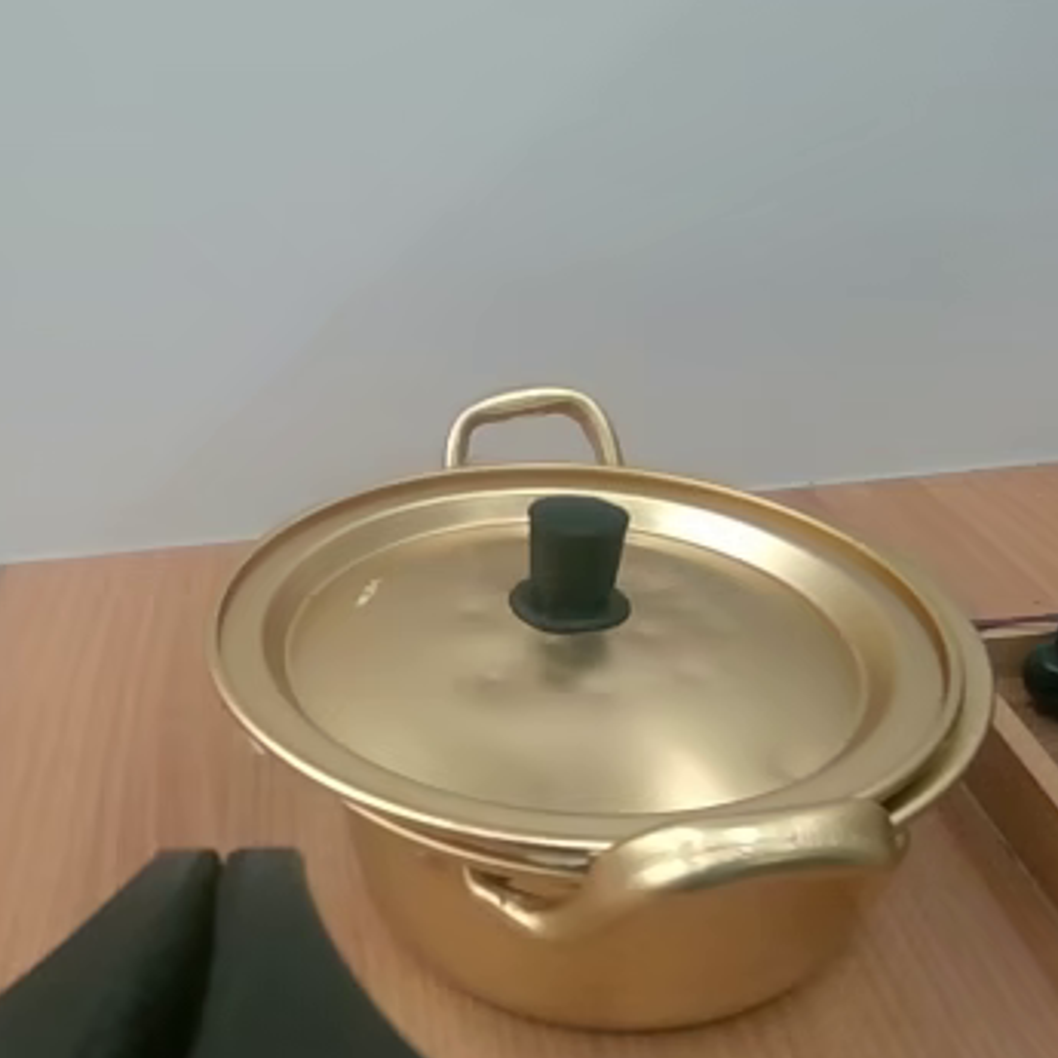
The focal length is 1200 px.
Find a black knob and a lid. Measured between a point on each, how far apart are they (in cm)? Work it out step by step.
Black knob: pixel (578, 535), depth ≈ 26.4 cm
Lid: pixel (538, 657), depth ≈ 26.6 cm
Difference across the image ≈ 2.8 cm
Depth difference = 26.6 - 26.4 = 0.2 cm
Straight-line distance = √(difference across the image² + depth difference²) = √(2.8² + 0.2²) = 2.8 cm
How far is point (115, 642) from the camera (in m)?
0.44
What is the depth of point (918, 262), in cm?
45.0
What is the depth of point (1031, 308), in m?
0.46
